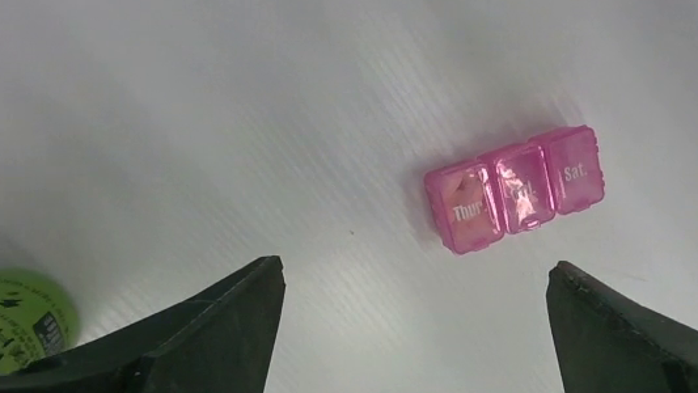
Operator: How far is the pink translucent pill box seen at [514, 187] from the end of the gripper fingers, in centimeters? Format: JSON
Robot: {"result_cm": 10.6}
Operator: How far is the green bottle from the end of the gripper fingers, in centimeters? Format: JSON
Robot: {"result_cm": 13.8}
